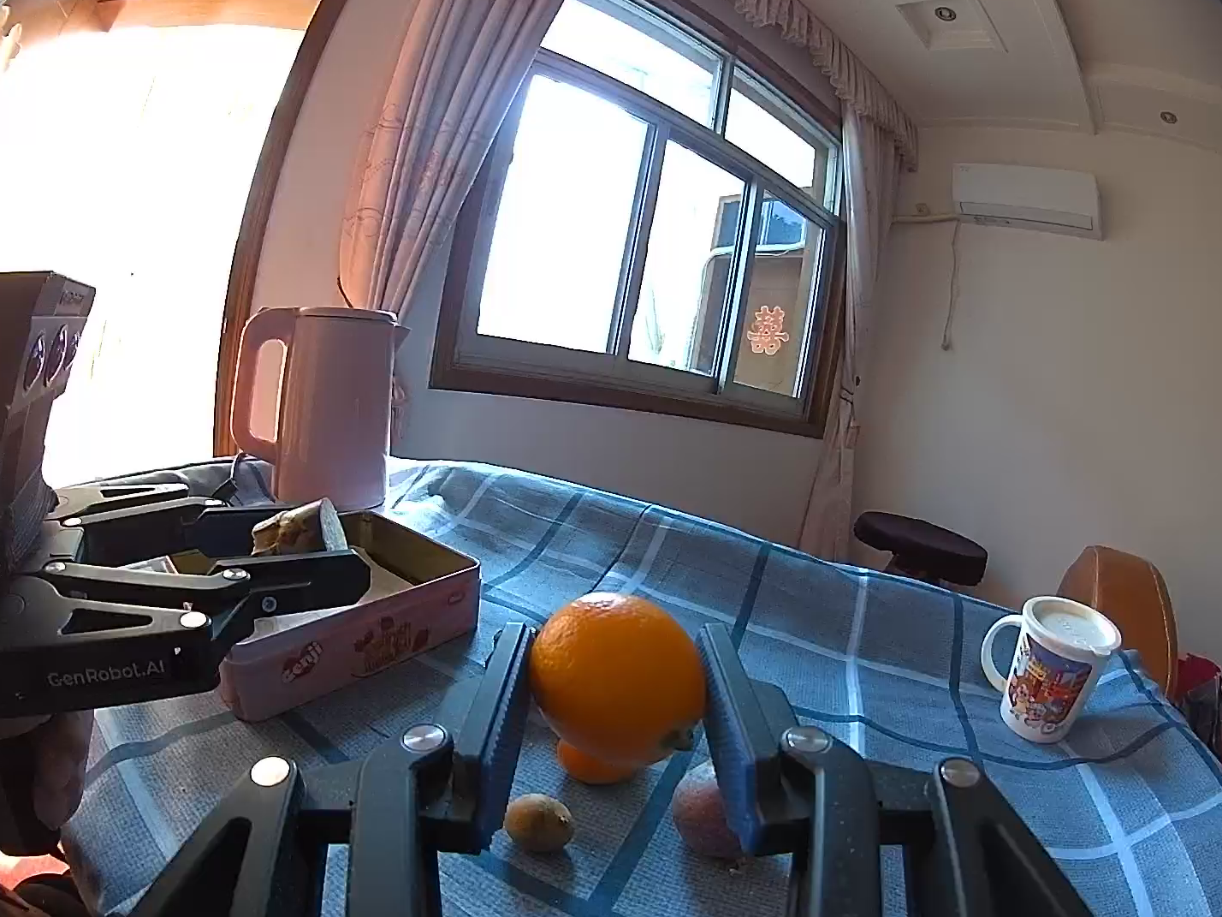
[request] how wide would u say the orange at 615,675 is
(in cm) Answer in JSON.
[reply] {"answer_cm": 3.3}
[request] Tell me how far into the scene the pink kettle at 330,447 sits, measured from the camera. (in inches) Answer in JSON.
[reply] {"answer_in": 19.6}
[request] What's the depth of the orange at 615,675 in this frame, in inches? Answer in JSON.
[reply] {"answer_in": 3.7}
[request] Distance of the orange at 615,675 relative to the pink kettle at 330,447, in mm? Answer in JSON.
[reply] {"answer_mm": 507}
